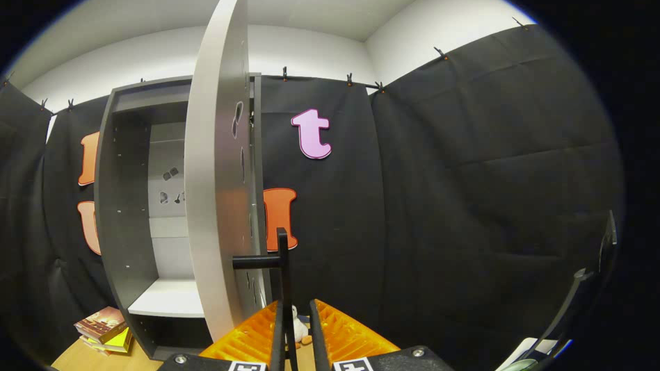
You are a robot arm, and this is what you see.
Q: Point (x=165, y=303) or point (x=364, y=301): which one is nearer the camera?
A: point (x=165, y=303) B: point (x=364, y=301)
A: A
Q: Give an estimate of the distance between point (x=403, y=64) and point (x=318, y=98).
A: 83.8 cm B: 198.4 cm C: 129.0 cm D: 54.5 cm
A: A
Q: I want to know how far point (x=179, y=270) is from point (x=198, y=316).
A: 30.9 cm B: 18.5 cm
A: A
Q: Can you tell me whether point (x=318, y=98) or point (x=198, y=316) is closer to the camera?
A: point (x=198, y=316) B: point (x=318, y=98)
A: A
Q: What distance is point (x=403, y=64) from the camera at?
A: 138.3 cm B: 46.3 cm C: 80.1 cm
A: A
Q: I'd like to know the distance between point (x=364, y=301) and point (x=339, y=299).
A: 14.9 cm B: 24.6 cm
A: A
